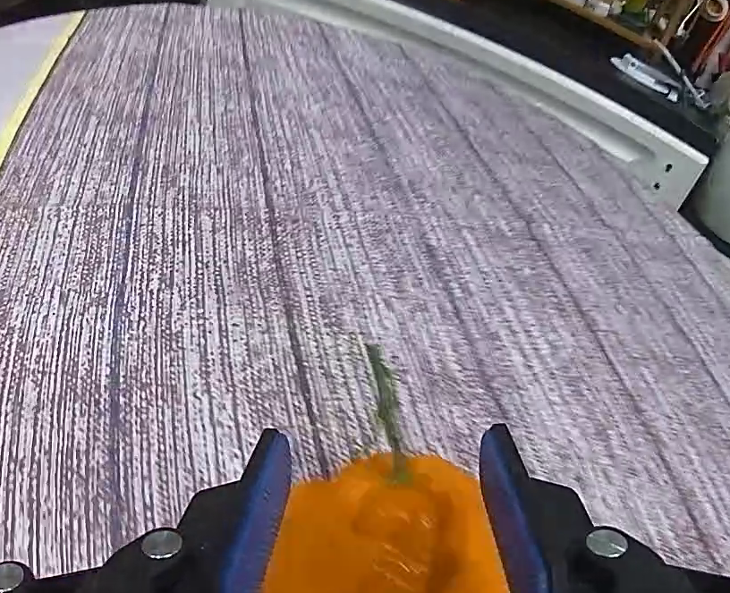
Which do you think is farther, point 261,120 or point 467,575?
point 261,120

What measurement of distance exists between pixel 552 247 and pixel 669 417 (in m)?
0.13

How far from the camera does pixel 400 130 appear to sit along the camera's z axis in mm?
399

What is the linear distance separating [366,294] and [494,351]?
68 mm

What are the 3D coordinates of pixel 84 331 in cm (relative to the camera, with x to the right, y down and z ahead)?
(-11.6, 1.4, 20.6)

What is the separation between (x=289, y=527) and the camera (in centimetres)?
13.6

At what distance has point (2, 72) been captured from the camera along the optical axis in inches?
13.11

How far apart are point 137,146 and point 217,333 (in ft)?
0.50

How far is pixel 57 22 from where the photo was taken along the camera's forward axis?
16.26 inches

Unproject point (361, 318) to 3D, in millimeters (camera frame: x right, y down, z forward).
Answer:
(-1, 10, 252)

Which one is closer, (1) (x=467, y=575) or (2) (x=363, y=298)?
(1) (x=467, y=575)

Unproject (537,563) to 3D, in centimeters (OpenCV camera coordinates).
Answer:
(2.6, 4.1, 7.5)

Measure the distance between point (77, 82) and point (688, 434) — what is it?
458 millimetres

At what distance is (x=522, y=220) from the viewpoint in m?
0.35

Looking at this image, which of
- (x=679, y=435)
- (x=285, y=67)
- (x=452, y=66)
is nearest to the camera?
(x=679, y=435)

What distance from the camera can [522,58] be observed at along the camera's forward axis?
0.64 m

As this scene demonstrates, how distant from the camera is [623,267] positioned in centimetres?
35.0

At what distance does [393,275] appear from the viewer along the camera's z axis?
0.914 feet

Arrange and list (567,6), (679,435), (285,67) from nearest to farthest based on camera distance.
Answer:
1. (679,435)
2. (285,67)
3. (567,6)

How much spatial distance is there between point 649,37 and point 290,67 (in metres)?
0.63

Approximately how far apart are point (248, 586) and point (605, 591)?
5.6 cm

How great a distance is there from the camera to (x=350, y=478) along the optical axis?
0.464 ft

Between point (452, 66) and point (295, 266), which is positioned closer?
point (295, 266)
